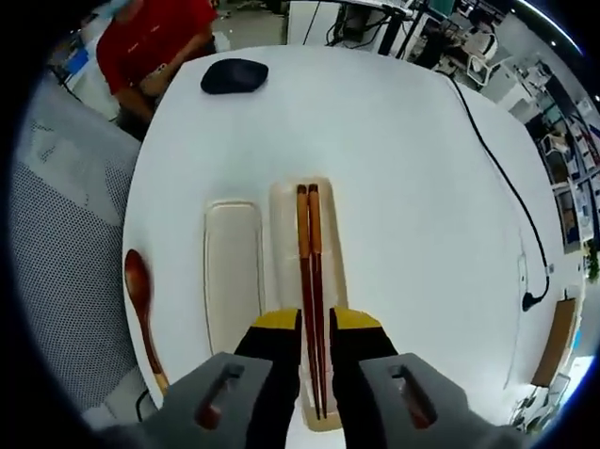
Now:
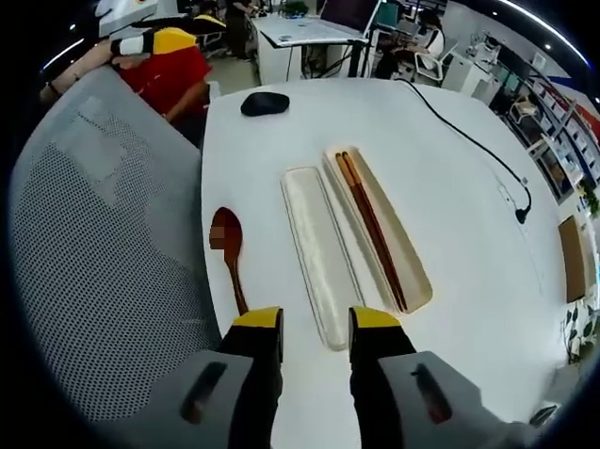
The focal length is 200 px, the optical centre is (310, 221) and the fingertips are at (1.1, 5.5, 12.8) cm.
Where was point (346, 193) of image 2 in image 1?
[291, 263]
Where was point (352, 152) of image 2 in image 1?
[325, 188]
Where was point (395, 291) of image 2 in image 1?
[317, 396]
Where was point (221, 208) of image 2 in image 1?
[131, 251]
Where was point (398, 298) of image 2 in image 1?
[319, 405]
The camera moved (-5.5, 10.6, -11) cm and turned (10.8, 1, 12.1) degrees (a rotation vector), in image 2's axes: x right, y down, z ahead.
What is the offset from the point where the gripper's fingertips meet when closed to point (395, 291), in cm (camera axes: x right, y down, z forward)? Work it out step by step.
In image 1: (317, 396)
Lens distortion: too large to triangulate
Estimated depth ≈ 20.4 cm
Right of the camera ≈ 9.7 cm
Down from the camera ≈ 8.0 cm
From the fingertips = (right, down, depth) − fingertips = (9.7, 8.0, 20.4) − (1.1, 5.5, 12.8) = (8.6, 2.5, 7.6) cm
Between the fingers? no
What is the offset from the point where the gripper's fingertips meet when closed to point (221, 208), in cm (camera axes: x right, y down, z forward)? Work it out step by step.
In image 1: (131, 251)
Lens distortion: too large to triangulate
Estimated depth ≈ 23.2 cm
Right of the camera ≈ -11.0 cm
Down from the camera ≈ -1.6 cm
From the fingertips = (right, down, depth) − fingertips = (-11.0, -1.6, 23.2) − (1.1, 5.5, 12.8) = (-12.1, -7.1, 10.4) cm
Between the fingers? no
